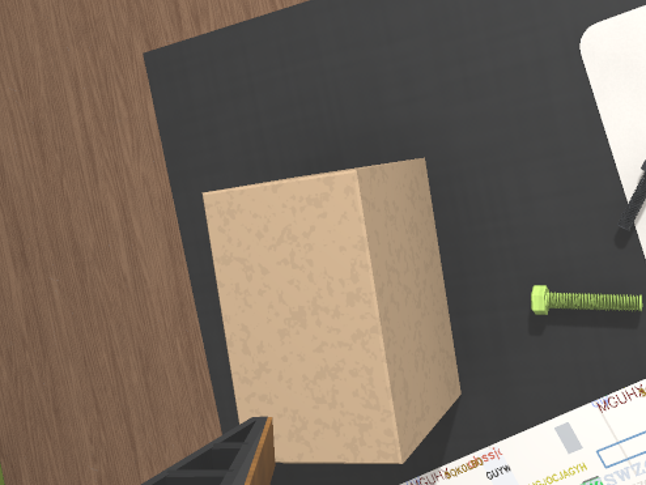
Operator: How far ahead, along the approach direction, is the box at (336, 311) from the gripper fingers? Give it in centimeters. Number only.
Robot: 7.0
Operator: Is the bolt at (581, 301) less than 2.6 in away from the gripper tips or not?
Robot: No
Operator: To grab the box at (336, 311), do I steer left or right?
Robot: left
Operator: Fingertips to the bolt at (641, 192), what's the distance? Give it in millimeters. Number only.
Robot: 124
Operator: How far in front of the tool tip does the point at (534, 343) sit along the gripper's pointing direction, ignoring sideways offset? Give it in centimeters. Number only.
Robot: 10.9
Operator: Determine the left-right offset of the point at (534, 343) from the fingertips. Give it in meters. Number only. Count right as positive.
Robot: +0.035
